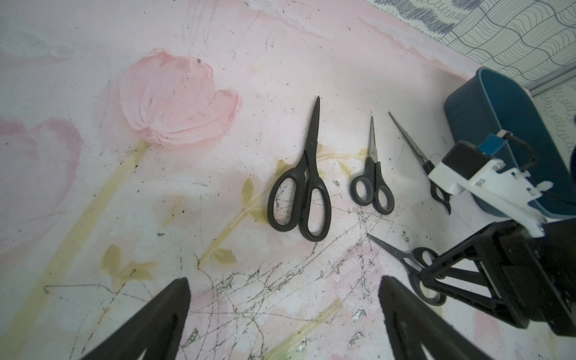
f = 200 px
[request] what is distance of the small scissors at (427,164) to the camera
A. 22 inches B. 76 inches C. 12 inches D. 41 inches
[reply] C
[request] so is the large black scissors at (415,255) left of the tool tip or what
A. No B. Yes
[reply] A
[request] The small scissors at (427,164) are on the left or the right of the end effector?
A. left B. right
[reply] B
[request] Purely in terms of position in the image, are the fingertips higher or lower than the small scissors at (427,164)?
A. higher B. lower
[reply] B
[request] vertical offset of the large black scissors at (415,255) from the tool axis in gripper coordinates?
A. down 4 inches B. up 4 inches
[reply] A
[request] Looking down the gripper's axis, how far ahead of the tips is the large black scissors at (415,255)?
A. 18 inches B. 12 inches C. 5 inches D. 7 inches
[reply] C
